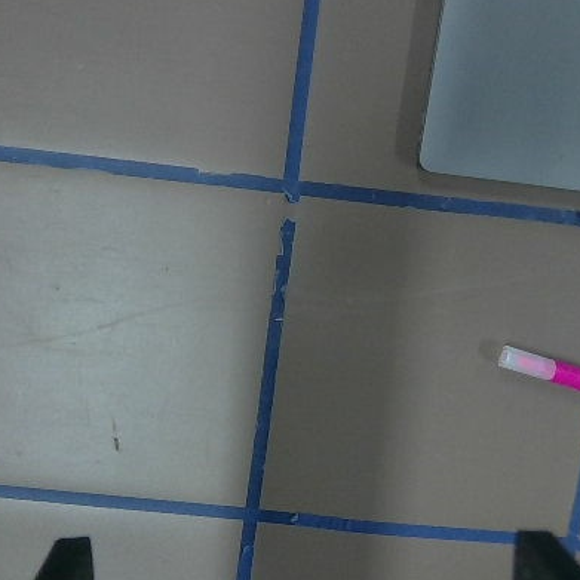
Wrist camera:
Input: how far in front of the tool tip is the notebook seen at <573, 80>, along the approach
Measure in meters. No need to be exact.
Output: 0.31 m
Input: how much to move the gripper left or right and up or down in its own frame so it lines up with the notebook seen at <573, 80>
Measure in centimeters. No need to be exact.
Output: 20 cm to the right / 17 cm up
